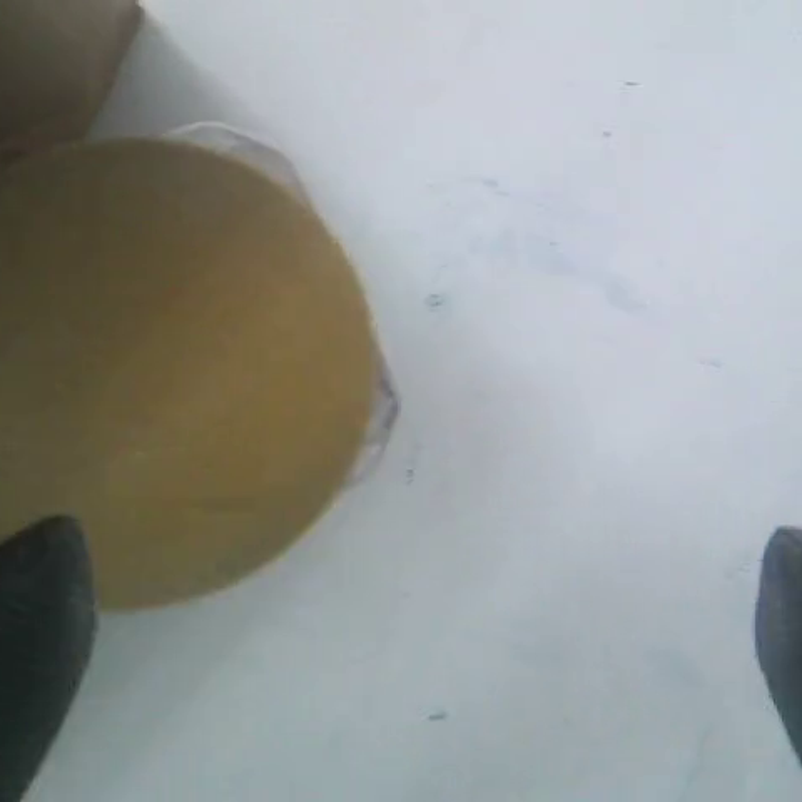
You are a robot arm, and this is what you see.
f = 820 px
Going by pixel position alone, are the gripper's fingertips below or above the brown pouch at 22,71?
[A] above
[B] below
B
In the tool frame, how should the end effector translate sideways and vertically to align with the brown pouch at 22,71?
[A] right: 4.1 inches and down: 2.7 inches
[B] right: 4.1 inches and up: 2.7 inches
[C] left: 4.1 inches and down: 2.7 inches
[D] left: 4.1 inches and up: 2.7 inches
D
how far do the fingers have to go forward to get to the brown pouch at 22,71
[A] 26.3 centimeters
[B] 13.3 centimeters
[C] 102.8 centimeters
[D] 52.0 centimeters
B
